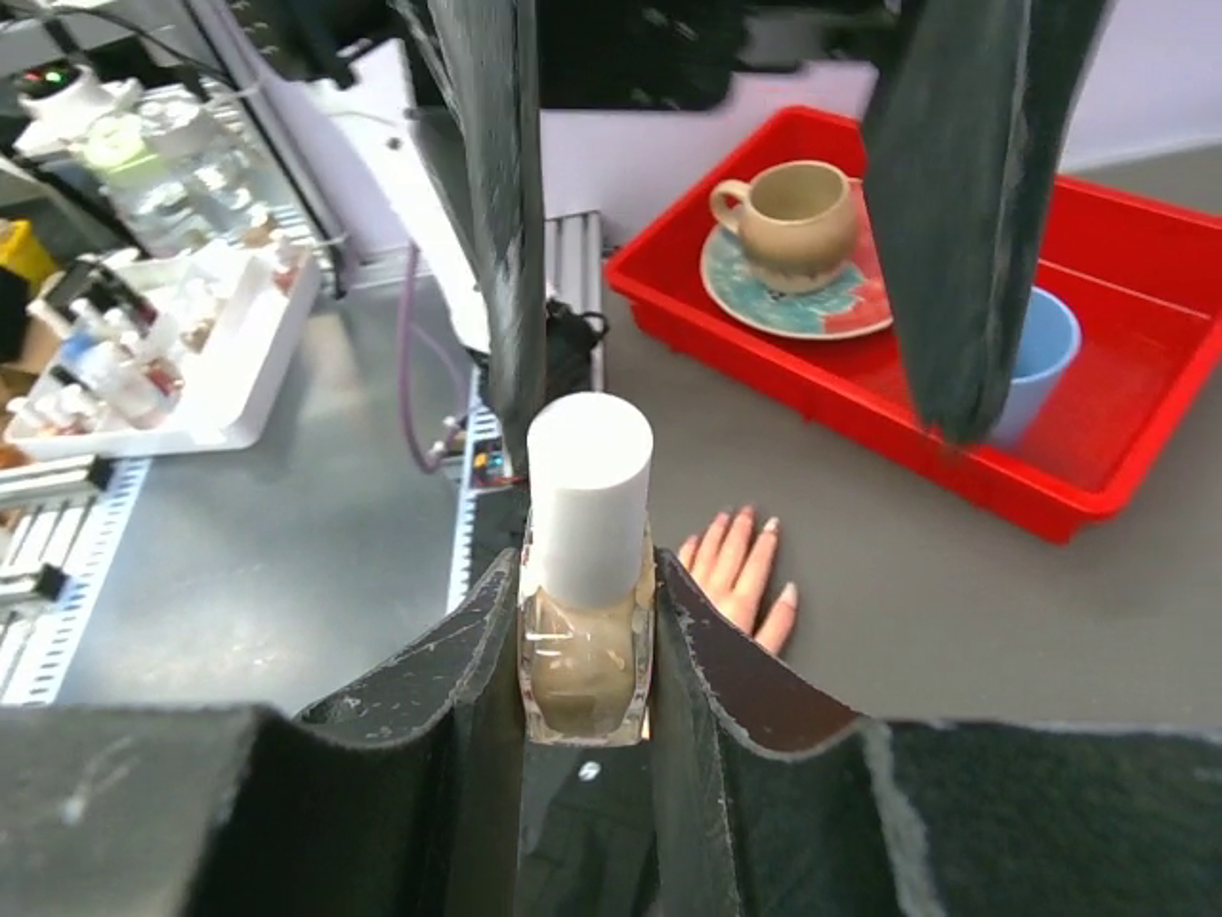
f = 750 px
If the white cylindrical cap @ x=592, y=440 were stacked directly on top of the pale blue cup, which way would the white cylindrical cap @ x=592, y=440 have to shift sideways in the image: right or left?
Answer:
Right.
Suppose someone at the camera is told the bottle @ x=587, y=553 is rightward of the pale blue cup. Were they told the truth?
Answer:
No.
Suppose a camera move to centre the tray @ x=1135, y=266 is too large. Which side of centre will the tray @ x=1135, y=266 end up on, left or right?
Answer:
Left.
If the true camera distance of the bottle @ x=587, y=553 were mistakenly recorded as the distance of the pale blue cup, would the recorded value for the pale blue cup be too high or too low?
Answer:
Too low.
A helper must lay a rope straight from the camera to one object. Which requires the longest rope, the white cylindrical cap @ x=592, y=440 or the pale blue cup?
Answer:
The pale blue cup.
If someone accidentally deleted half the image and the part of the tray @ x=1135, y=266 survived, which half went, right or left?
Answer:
Left.
